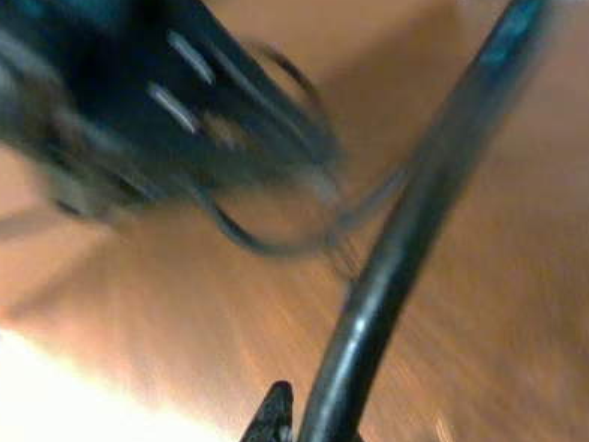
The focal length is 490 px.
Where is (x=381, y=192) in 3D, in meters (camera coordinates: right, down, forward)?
(0.083, -0.027, 0.460)

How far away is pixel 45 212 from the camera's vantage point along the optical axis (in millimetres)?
639

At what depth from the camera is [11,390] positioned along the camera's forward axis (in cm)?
53.0

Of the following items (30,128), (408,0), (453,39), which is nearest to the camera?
(30,128)

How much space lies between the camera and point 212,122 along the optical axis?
0.537 ft

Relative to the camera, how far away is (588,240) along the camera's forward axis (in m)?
0.318

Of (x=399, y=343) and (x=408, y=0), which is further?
(x=408, y=0)

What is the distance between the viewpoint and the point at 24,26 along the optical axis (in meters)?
0.130

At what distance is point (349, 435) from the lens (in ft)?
0.216

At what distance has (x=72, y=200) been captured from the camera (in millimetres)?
175

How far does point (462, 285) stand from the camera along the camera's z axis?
13.46 inches

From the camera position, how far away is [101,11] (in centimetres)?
14.2

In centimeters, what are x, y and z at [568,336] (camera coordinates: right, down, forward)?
(16.2, 6.8, 27.9)

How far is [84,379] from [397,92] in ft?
1.523

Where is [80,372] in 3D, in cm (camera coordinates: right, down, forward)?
(-21.7, 15.4, 49.2)

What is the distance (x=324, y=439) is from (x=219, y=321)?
1.276 feet

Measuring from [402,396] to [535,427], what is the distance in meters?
0.079

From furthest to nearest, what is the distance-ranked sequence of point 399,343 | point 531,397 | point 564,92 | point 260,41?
point 260,41 > point 564,92 > point 399,343 > point 531,397

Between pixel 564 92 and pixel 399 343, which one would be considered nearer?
pixel 399 343

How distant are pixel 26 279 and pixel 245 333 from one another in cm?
40.8

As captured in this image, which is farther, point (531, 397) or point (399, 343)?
point (399, 343)

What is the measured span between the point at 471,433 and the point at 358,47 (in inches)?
23.24

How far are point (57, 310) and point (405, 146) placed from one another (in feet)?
1.512
